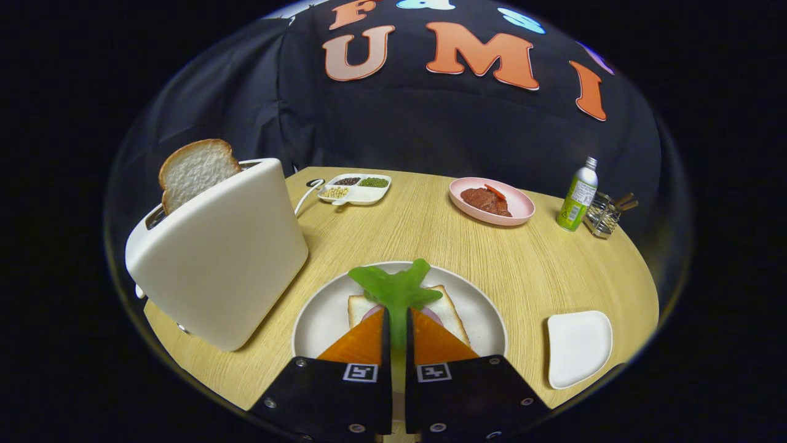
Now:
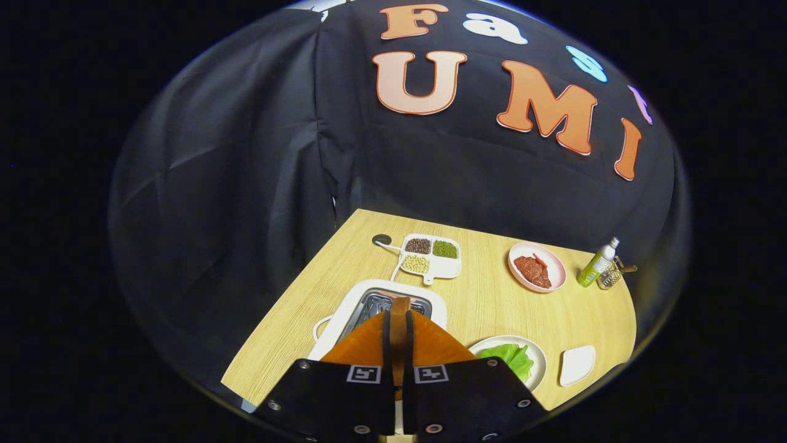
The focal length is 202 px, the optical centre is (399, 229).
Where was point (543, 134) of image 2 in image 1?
[478, 73]
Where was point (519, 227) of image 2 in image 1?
[481, 172]
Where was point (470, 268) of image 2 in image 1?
[400, 197]
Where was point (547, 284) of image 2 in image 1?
[505, 214]
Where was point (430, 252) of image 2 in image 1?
[355, 184]
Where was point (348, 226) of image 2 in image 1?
[291, 178]
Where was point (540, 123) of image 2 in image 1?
[472, 64]
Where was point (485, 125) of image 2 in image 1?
[418, 76]
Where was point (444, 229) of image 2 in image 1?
[385, 172]
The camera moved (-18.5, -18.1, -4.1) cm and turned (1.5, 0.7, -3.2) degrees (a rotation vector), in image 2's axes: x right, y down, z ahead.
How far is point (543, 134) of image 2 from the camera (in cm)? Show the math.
Same point in image 1: (478, 73)
Lens distortion: too large to triangulate
Depth ≈ 45.0 cm
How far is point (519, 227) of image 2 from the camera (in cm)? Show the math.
Same point in image 1: (481, 172)
Lens distortion: too large to triangulate
Depth ≈ 68.2 cm
